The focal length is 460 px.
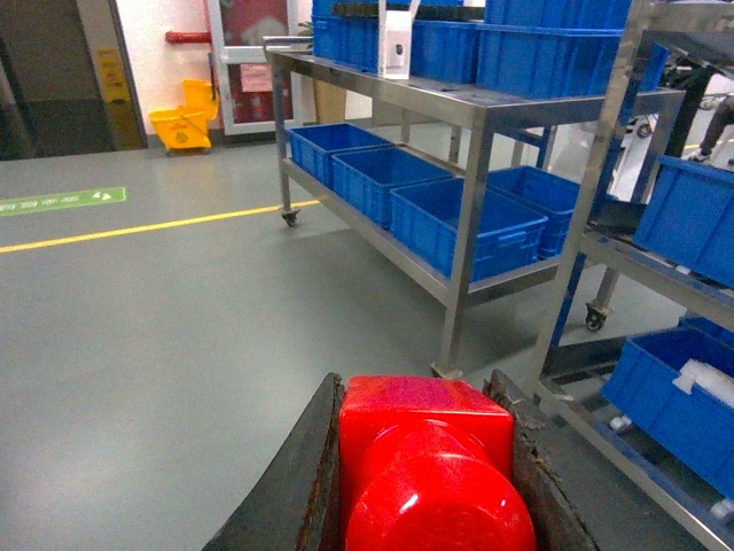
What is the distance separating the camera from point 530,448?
0.252 feet

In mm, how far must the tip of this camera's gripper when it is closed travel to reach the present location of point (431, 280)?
1300

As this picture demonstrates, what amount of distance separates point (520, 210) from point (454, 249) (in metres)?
0.410

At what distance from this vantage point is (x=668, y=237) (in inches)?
34.77

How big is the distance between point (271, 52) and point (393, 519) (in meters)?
2.417

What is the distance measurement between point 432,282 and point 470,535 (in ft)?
4.371

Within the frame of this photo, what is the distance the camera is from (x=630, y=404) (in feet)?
3.565

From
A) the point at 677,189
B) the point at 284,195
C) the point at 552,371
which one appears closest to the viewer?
the point at 677,189

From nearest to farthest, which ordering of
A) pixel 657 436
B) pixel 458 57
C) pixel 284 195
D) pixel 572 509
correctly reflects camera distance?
pixel 572 509, pixel 657 436, pixel 458 57, pixel 284 195

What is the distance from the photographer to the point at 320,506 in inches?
2.61

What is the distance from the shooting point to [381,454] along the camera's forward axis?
0.077m

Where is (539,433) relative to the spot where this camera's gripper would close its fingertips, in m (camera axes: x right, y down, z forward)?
(0.020, 0.002, -0.022)

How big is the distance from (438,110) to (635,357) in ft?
2.511

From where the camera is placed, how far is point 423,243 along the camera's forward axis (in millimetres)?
1458

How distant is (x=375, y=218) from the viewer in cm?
169.6

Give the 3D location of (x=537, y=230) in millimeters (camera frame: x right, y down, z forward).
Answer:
(497, -172, 1395)

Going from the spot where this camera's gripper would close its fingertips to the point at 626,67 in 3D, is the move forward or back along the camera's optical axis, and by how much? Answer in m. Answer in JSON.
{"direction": "forward", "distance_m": 0.732}

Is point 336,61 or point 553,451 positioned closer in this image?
point 553,451

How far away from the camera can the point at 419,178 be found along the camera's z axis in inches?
76.15

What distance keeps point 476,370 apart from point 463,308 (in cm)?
38.5

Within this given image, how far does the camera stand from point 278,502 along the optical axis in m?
0.065

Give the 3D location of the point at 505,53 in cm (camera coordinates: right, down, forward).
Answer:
(37.6, -66.5, 130.4)

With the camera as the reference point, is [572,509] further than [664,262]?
No

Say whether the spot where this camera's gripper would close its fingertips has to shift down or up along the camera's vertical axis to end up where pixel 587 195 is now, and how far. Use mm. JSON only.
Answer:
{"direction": "up", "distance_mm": 210}

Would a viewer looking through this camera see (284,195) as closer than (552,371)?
No

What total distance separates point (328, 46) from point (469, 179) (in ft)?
4.042

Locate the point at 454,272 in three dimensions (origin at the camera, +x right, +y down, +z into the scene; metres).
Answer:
(0.224, -0.039, 1.271)
